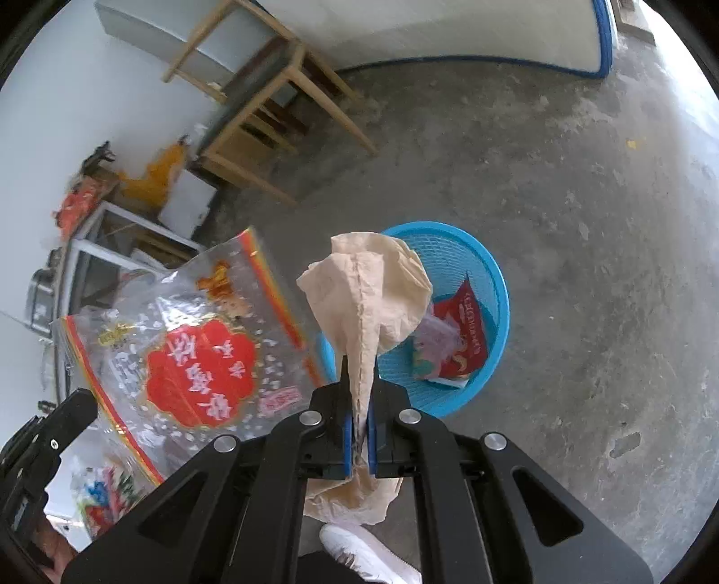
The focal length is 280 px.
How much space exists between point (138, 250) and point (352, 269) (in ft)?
5.466

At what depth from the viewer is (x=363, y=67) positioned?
40.76 inches

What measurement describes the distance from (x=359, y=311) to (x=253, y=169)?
148.9 cm

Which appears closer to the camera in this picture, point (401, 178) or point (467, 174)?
point (467, 174)

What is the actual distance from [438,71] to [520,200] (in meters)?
0.678

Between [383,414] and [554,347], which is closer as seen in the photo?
[383,414]

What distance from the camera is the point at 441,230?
318 millimetres

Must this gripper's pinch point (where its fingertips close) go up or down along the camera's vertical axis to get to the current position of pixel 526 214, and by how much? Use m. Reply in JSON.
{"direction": "up", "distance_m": 0.197}

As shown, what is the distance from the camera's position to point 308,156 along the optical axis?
39.88 inches

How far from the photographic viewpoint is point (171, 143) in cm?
147.7

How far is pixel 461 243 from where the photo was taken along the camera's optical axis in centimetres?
30.8

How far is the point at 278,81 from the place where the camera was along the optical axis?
49.4 cm

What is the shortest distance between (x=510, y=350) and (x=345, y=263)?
0.432 m

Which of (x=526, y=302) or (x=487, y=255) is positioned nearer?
(x=487, y=255)

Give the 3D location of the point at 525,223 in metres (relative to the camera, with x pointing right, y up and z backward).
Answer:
(0.327, 0.141, -0.449)

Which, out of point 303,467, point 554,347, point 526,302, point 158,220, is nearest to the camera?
point 303,467

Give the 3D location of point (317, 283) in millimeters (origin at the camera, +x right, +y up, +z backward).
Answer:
(-14, 5, -99)

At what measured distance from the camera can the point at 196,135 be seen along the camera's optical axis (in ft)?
3.616

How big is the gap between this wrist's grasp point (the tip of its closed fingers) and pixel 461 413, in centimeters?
39.1

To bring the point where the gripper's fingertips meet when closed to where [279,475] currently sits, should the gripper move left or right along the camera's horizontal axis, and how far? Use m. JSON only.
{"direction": "left", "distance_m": 0.019}

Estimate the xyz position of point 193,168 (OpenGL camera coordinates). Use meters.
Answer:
(-1.017, 0.800, -1.374)

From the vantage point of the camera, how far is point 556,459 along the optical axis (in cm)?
30.1

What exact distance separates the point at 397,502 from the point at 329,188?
887mm

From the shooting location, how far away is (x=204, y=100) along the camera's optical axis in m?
1.445

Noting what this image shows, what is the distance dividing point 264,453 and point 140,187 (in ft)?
6.332

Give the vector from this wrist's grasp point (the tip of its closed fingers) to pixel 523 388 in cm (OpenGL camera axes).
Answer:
(27.5, -11.6, -25.0)

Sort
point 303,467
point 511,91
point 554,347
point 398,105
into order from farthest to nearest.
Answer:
point 398,105 > point 511,91 > point 554,347 > point 303,467
